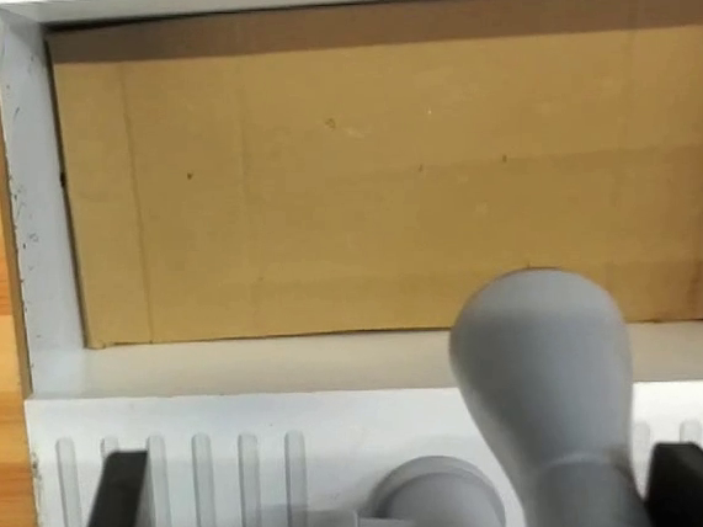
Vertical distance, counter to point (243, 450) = 0.0 cm
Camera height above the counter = 34.2 cm
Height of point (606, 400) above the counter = 16.6 cm
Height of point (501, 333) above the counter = 15.1 cm
